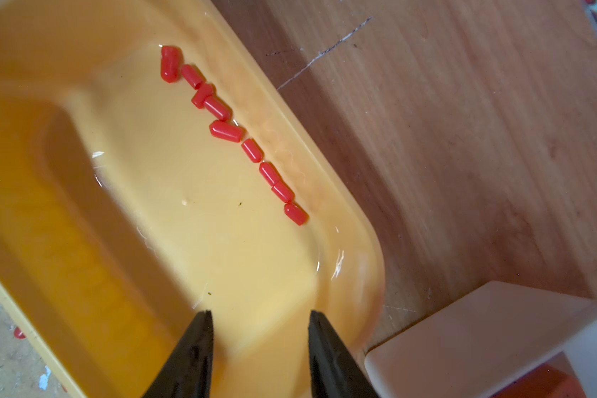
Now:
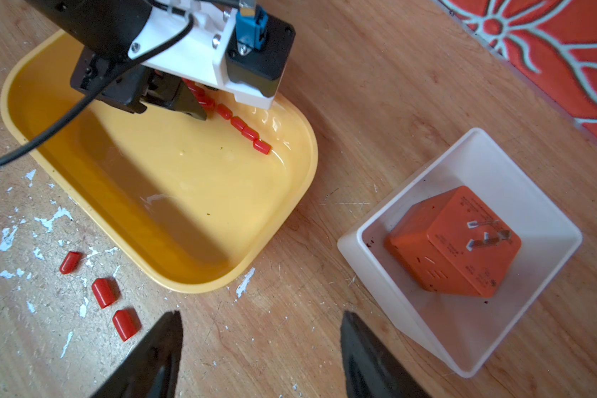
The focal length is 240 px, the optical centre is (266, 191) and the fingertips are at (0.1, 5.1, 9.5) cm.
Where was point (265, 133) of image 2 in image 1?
[304, 195]
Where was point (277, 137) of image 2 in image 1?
[319, 211]
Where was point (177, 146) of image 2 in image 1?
[180, 189]
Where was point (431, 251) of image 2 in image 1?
out of view
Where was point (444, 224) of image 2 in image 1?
out of view
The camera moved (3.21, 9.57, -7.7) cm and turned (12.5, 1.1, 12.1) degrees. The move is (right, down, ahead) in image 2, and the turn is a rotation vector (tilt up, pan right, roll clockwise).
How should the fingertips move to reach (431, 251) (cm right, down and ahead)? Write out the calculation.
In image 1: out of view, so can't triangulate
Depth by eye: about 18.6 cm
Right of the camera: about 12.8 cm
Down from the camera: about 4.3 cm
From the fingertips = (right, down, depth) - fingertips = (12.8, 4.3, 18.6) - (0.1, 5.1, 9.5) = (12.7, -0.8, 9.1) cm
Between the fingers? no
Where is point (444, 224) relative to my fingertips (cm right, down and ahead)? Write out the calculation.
In image 1: out of view, so can't triangulate
Depth by eye: about 18.5 cm
Right of the camera = (x - centre x) * depth / focal length = (444 - 266) * 18.5 / 240 = 13.7 cm
Down from the camera = (y - centre y) * depth / focal length = (224 - 191) * 18.5 / 240 = 2.5 cm
From the fingertips = (right, down, depth) - fingertips = (13.7, 2.5, 18.5) - (0.1, 5.1, 9.5) = (13.6, -2.6, 9.0) cm
Between the fingers? no
